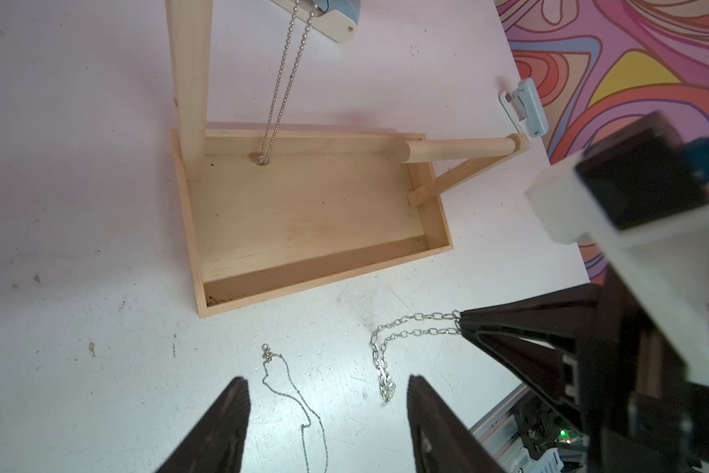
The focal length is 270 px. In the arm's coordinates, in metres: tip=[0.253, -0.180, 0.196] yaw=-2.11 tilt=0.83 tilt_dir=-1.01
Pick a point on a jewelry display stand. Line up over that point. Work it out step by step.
Jewelry display stand: at (318, 218)
Spot straight below the gripper: (238, 342)
Error right in the picture ≈ 0.079 m
Error up in the picture ≈ 0.124 m
Picture right, in the arm's axes = (cos(yaw), sin(yaw)) = (cos(-2.11), sin(-2.11)) = (-0.513, -0.858)
Picture up, in the arm's axes = (-sin(yaw), cos(yaw)) = (0.858, -0.513)
Move = error right × picture right + error up × picture up = 0.079 × (-0.513, -0.858) + 0.124 × (0.858, -0.513) = (0.066, -0.131) m
New position = tip + move = (0.253, -0.180) + (0.066, -0.131) = (0.319, -0.311) m
Length of the move = √(0.066² + (-0.131)²) = 0.147 m
Already lined up (within 0.02 m)? 0.147 ≥ 0.02, so no
